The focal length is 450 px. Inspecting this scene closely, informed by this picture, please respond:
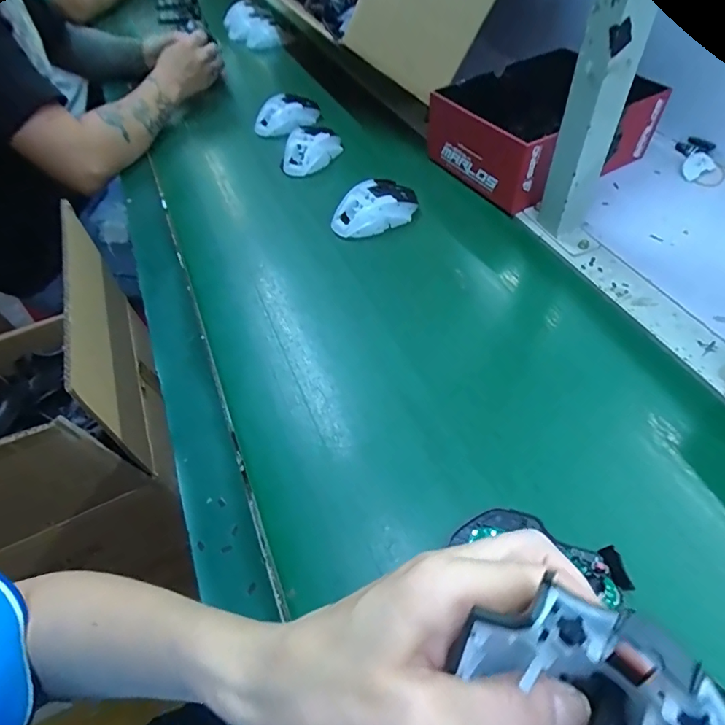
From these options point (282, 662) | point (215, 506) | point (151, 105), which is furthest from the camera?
point (151, 105)

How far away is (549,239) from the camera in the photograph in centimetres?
53.4

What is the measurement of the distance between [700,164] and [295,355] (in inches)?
23.05

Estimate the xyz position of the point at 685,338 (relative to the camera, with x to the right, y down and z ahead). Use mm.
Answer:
(310, -23, 436)

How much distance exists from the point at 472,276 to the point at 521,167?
13.3 cm

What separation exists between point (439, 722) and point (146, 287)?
52.6 centimetres

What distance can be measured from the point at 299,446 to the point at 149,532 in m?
0.289

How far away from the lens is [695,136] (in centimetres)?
62.0

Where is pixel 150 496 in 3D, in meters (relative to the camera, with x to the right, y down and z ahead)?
(-0.252, 0.159, 0.541)

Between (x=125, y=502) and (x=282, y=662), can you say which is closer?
(x=282, y=662)

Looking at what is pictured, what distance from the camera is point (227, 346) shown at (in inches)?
19.05

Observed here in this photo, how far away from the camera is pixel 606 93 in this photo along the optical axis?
1.343ft

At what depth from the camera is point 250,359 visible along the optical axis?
467 millimetres

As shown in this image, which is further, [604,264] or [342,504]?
[604,264]

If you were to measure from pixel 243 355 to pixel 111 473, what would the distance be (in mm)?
195

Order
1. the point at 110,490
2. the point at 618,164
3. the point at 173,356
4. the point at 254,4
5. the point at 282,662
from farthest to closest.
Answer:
the point at 254,4 → the point at 618,164 → the point at 110,490 → the point at 173,356 → the point at 282,662

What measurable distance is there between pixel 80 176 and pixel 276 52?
0.496m

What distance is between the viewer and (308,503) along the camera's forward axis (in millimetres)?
385

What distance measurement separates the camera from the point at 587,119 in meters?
0.428

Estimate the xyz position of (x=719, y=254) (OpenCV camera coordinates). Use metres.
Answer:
(0.400, -0.121, 0.509)

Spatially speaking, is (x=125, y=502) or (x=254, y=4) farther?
(x=254, y=4)

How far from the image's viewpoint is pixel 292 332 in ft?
1.578

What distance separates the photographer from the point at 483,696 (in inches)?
5.24
